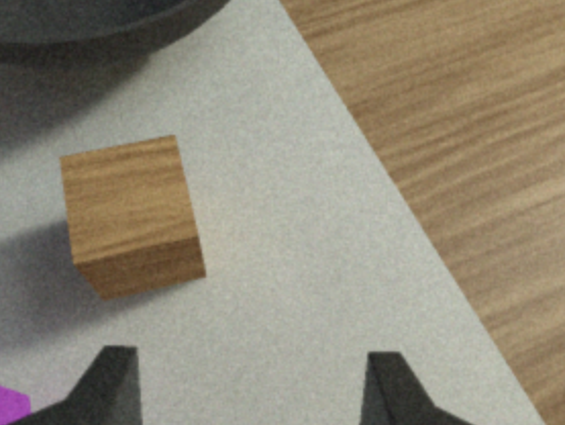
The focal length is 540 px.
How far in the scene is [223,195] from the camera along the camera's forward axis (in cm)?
23.8

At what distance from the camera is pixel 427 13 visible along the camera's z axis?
295mm

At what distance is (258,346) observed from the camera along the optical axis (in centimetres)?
20.9

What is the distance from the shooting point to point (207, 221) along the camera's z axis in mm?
232

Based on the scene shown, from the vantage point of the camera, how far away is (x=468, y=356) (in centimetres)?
21.3

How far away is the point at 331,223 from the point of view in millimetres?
235

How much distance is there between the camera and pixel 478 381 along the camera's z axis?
0.685 feet

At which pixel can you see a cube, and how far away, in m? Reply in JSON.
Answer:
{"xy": [131, 217], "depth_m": 0.184}
